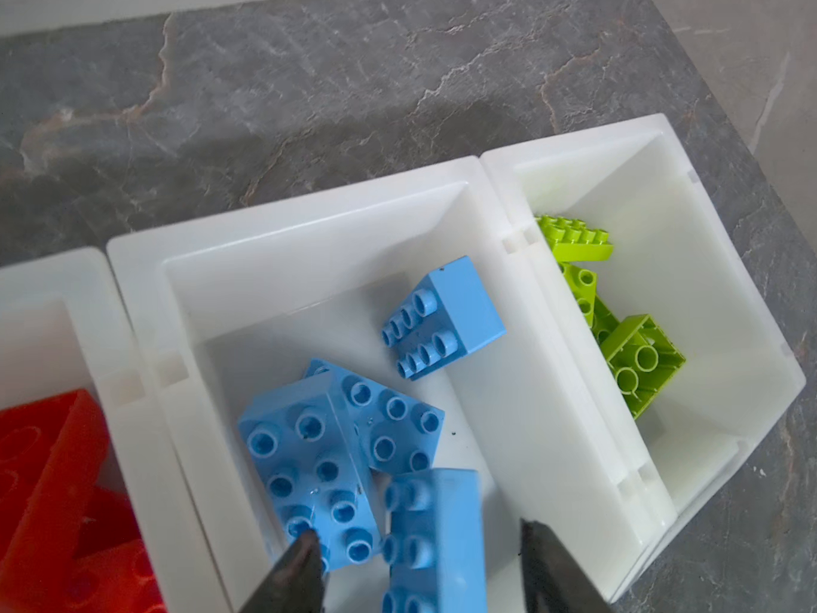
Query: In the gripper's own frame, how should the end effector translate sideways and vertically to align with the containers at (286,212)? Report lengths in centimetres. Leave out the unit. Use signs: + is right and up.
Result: (-4.0, 6.2)
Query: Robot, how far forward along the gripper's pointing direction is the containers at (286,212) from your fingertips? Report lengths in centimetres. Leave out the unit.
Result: 6.0
